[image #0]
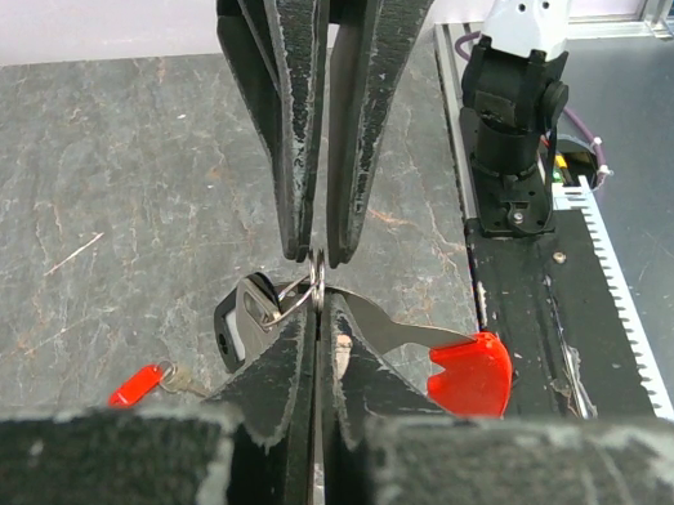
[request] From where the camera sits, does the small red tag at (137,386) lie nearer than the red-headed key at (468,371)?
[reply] No.
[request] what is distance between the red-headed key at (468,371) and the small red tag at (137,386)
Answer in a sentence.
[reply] My estimate is 352 mm.
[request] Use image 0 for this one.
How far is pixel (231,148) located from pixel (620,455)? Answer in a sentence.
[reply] That's roughly 646 mm.
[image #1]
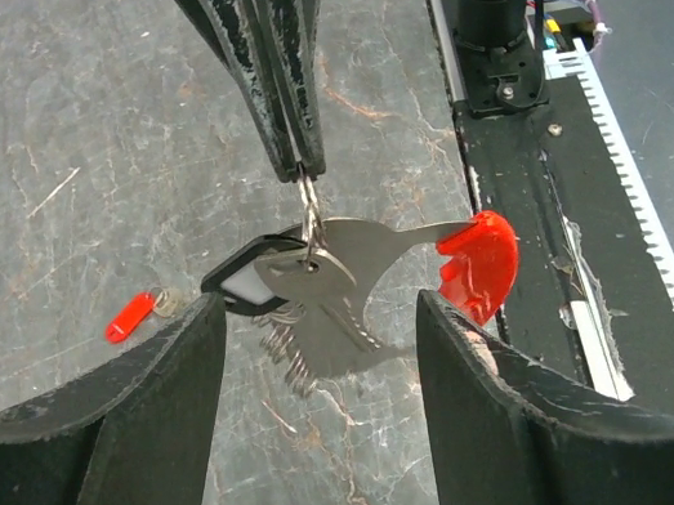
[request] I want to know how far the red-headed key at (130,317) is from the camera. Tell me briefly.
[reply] Approximately 446 mm.
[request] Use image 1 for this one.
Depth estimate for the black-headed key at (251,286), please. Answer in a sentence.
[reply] It's about 159 mm away.
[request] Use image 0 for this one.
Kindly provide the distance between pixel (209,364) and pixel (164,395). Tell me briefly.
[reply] Looks like 43 mm.
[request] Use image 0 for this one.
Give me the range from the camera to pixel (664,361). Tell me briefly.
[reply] 442 mm, roughly.
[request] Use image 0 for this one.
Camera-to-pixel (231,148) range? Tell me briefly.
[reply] Somewhere near 649 mm.
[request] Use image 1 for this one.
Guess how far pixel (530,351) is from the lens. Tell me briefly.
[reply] Looks like 387 mm.
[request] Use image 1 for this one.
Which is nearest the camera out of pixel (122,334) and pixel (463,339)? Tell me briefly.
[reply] Closer: pixel (463,339)
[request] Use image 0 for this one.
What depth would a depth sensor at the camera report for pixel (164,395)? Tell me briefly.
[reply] 452 mm, roughly.
